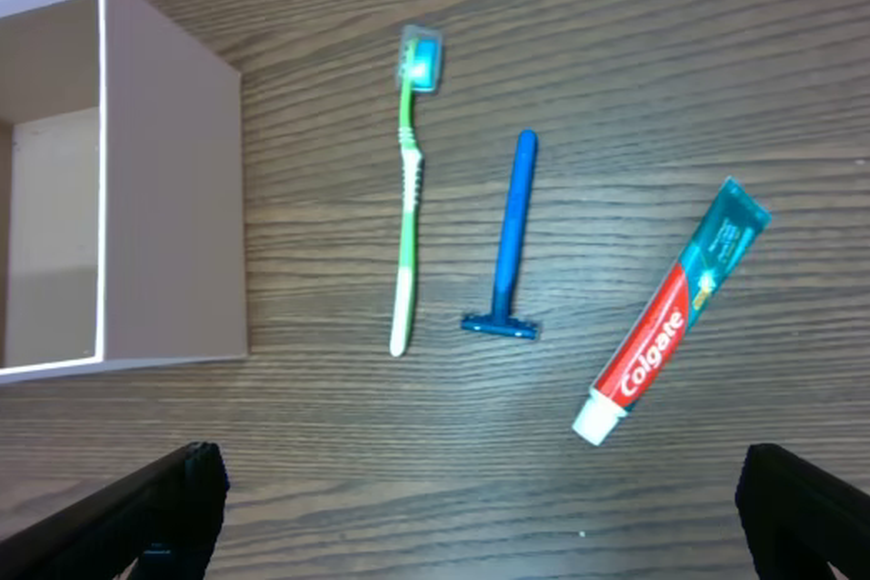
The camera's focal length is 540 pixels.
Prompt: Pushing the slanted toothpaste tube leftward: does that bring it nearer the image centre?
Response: yes

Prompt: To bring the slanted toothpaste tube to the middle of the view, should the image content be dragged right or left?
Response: left

